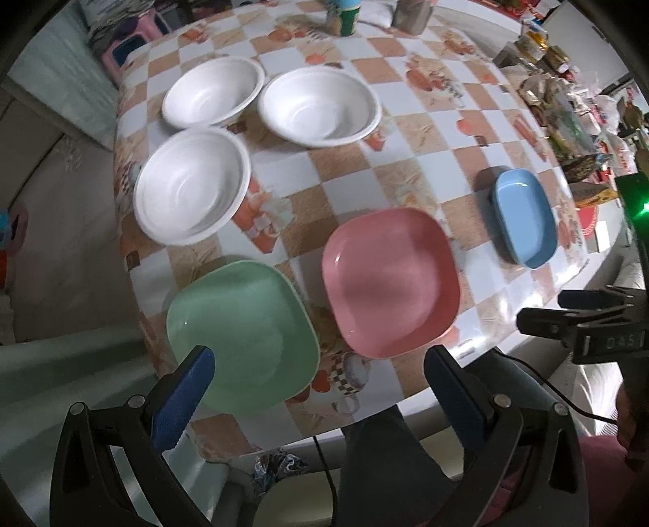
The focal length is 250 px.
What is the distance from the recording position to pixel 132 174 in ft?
0.836

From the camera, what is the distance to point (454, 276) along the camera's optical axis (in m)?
0.253

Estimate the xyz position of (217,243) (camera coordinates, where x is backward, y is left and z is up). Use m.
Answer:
(-0.262, 0.114, 0.036)

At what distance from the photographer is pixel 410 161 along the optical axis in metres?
0.273

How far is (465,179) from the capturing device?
27.5 centimetres

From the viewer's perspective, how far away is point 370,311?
26.7 cm

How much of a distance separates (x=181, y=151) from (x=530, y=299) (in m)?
0.528

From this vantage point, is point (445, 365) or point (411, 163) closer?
point (445, 365)

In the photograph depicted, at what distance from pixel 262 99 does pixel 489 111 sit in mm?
368

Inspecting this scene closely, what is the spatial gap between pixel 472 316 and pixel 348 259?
0.177m

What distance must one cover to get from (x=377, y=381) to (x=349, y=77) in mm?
393

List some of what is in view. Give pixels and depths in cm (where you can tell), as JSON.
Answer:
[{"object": "green bottle", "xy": [345, 16]}, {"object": "container", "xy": [410, 12]}, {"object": "widest bowl", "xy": [320, 106], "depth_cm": 27.0}, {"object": "pink plate", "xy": [389, 279], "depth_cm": 26.9}, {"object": "green plate", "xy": [243, 336], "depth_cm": 25.4}, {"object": "blue plate", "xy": [523, 216], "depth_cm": 27.9}]

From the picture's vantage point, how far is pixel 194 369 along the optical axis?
85 mm

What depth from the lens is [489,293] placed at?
0.274 meters

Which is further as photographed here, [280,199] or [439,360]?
[280,199]

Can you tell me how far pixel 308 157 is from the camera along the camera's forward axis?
0.268 m

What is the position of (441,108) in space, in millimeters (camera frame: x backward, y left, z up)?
(-277, -182, 249)
